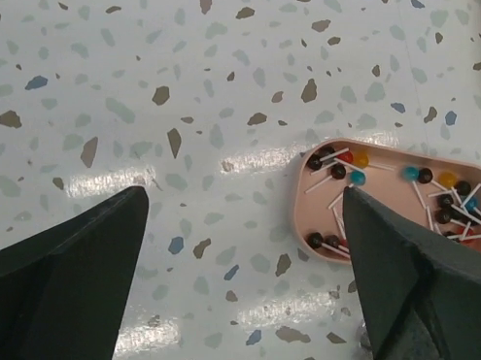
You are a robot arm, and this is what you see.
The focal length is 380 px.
Input: What's the distance between the gripper's fingertips and the pink shallow tray @ (x=385, y=184)? In inches, please. Format: JSON
Output: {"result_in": 9.6}
